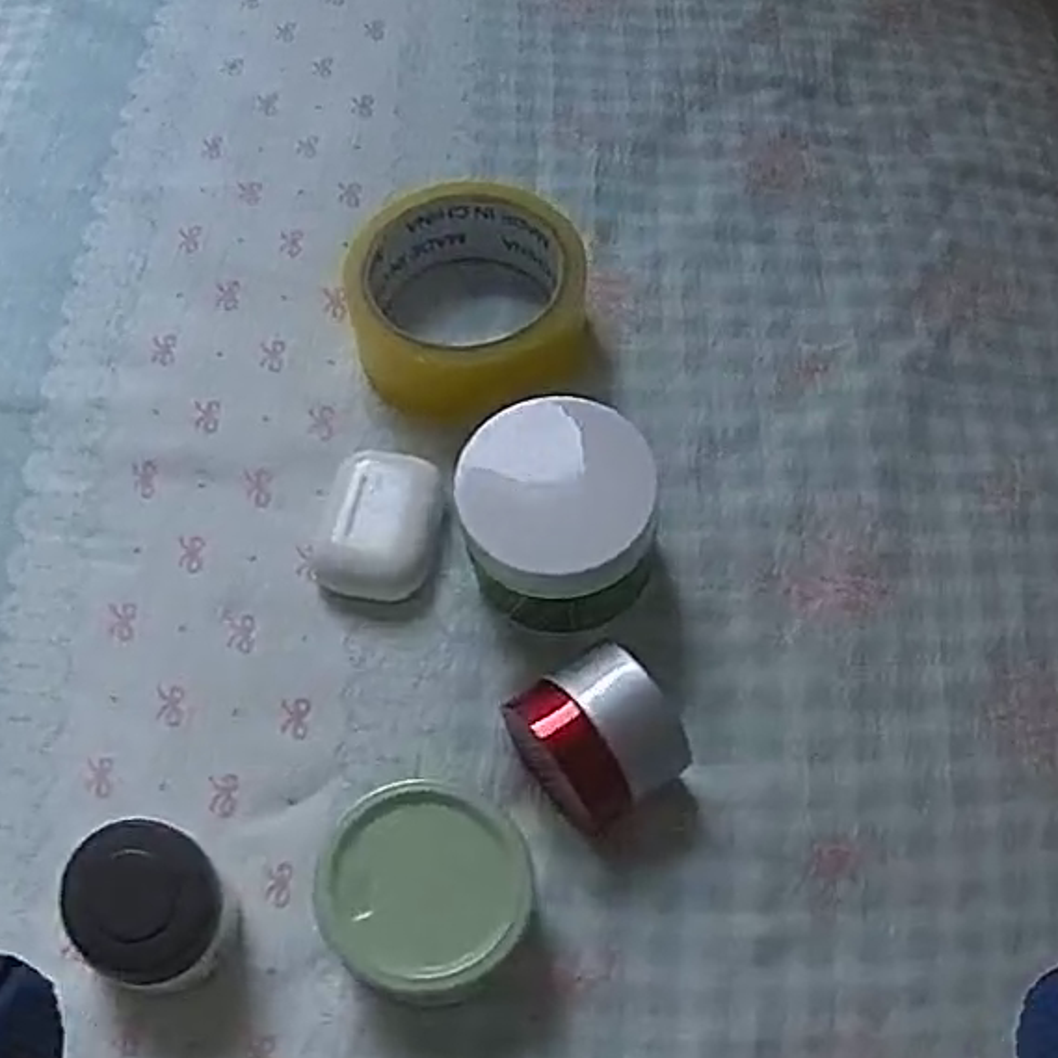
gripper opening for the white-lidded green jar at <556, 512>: 7 cm
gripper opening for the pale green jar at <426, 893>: 7 cm
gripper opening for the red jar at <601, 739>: 5 cm
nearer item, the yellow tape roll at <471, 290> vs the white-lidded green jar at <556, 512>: The white-lidded green jar
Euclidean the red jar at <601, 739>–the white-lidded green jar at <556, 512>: 8 cm
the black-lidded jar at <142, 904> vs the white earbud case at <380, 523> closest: The black-lidded jar
